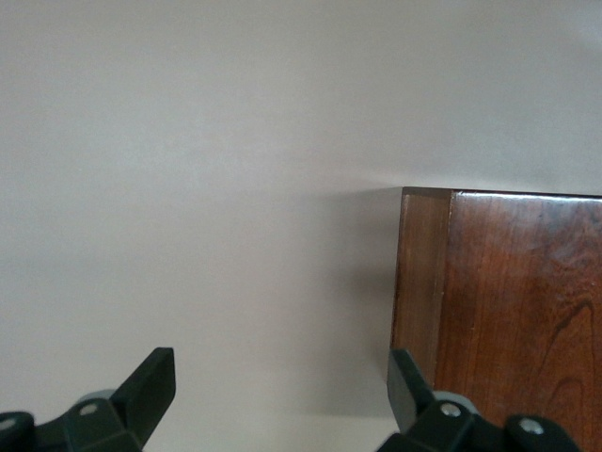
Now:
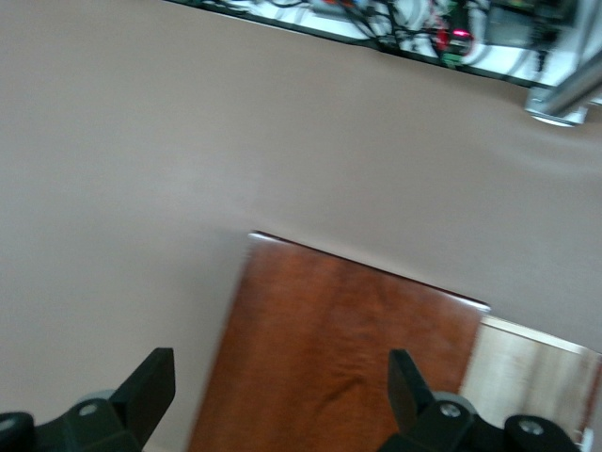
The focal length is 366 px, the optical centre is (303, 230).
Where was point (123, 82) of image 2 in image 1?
[163, 57]
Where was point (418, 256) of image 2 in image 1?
[532, 172]
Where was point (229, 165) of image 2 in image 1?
[318, 125]
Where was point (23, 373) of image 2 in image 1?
hidden
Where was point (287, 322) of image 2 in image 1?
[505, 270]
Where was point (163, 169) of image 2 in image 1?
[244, 147]
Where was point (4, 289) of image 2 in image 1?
[105, 320]
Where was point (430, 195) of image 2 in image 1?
[534, 107]
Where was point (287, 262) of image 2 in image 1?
[493, 212]
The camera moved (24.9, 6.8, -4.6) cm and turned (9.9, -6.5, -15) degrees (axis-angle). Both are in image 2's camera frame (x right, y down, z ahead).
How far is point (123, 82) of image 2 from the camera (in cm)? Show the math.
Match in image 1: (163, 57)
Lens distortion: small
With the camera's turn undone = (163, 57) rotated by (-9.9, 6.5, 15) degrees = (253, 111)
Shift in x = 253 - 123 = 130 px
Pixels from centre = 253 - 303 = -50 px
Depth = (focal length × move right - pixels from centre × move ahead) / shift = (366 × 24.9 - (-50) × (-4.6)) / 130 = (9113.4 - 230) / 130 = 8883.4 / 130 = 68.3 cm
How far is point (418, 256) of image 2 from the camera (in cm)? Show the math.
Match in image 1: (532, 172)
Lens distortion: small
With the camera's turn undone = (532, 172) rotated by (-9.9, 6.5, 15) degrees = (594, 305)
Shift in x = 594 - 418 = 176 px
Pixels from centre = 594 - 303 = 291 px
Depth = (focal length × move right - pixels from centre × move ahead) / shift = (366 × 24.9 - 291 × (-4.6)) / 176 = (9113.4 - (-1338.6)) / 176 = 10452 / 176 = 59.4 cm
